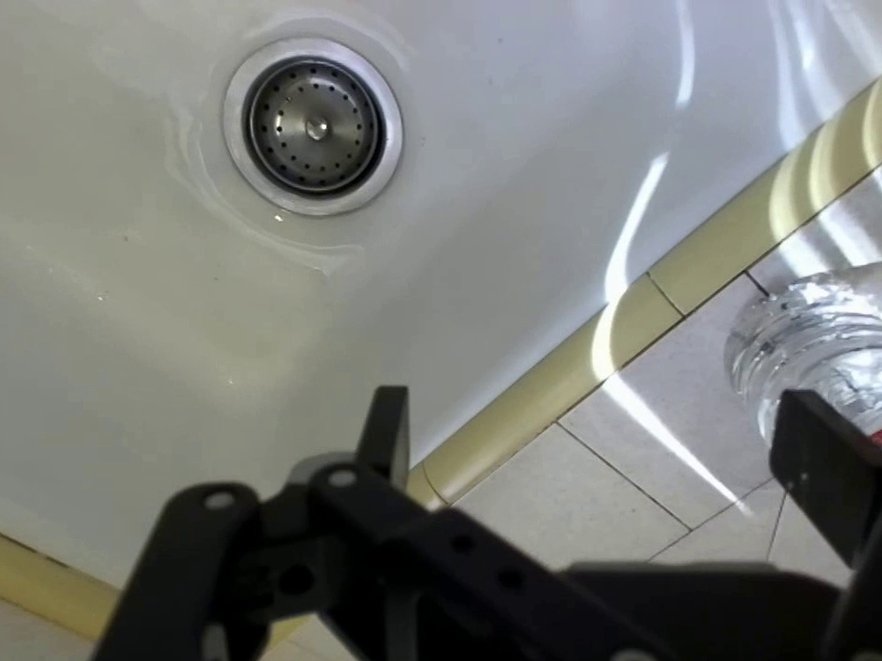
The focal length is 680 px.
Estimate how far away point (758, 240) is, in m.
0.28
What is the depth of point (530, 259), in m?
0.42
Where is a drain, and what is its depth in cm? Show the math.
Position in the image: (312, 117)
Endpoints: (224, 126), (400, 126)
Size in pixels = 400 - 224 = 176 px
Actual size ≈ 11.0 cm
Depth = focal length × actual size / size in pixels = 680 × 11.0 / 176 = 42.5 cm
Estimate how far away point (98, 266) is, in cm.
46.2
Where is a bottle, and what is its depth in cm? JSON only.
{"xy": [813, 341], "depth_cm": 25.6}
